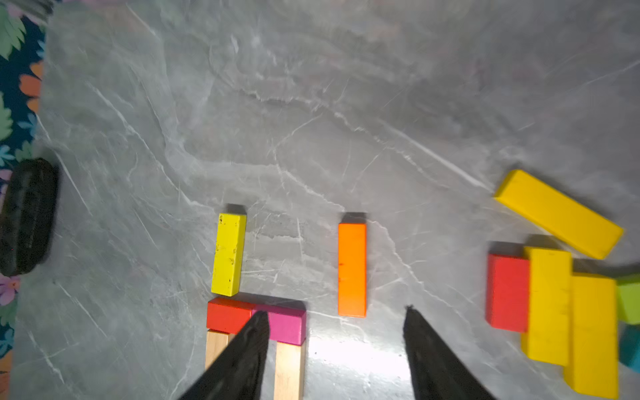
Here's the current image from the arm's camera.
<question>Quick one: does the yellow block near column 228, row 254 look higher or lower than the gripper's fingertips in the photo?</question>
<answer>higher</answer>
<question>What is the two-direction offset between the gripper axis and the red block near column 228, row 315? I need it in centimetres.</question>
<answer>11.5 left, then 14.2 down</answer>
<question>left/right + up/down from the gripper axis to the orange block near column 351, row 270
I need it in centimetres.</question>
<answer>2.4 right, then 7.9 down</answer>
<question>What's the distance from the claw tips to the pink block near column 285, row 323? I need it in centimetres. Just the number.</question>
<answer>17.4</answer>
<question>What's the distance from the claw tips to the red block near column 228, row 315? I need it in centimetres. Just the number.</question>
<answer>21.4</answer>
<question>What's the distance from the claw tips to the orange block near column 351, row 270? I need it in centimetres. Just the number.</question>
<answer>13.9</answer>
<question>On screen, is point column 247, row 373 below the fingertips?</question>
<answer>yes</answer>
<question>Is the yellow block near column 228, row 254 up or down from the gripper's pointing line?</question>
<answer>down</answer>
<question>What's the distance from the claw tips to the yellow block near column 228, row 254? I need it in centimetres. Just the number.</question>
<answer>20.4</answer>
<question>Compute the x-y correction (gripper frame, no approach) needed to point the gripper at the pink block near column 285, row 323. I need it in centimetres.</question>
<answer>4.6 left, then 13.7 down</answer>
